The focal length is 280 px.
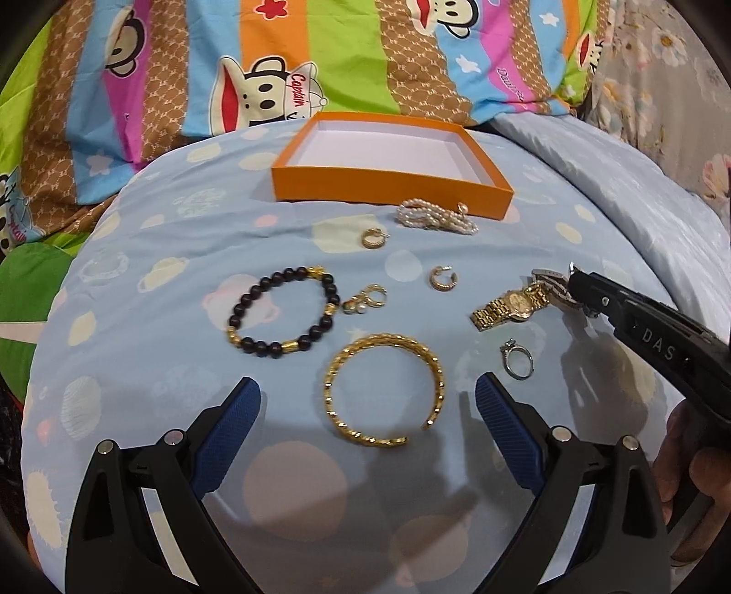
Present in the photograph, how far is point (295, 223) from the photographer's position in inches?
8.17

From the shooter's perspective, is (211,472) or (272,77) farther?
(272,77)

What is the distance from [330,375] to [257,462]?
0.184 feet

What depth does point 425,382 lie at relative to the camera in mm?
134

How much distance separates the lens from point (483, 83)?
0.46 metres

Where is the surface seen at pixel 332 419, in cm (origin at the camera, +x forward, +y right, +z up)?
(11.9, -1.5, -5.6)

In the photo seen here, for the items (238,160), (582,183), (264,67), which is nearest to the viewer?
(238,160)

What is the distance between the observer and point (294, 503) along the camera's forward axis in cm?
9.4

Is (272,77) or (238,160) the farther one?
(272,77)

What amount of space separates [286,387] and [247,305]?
5.8 cm

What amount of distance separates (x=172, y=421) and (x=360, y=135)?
37.2 centimetres

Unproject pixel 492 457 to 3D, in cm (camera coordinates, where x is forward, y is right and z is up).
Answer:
(10.8, 6.0, -7.6)

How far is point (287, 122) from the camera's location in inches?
14.58

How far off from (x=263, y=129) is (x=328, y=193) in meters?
0.25

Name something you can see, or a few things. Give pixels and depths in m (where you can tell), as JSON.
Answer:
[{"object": "striped cartoon-monkey quilt", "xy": [320, 69], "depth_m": 0.385}, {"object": "empty orange box", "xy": [393, 182], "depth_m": 0.209}, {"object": "green cushion", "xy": [26, 297]}, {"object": "silver ring", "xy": [516, 358]}, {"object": "gold watch", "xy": [511, 306], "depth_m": 0.160}, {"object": "black bead bracelet", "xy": [283, 315]}]

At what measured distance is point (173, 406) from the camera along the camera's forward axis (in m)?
0.11

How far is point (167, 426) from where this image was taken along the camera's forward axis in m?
0.11

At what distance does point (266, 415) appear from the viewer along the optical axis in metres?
0.12
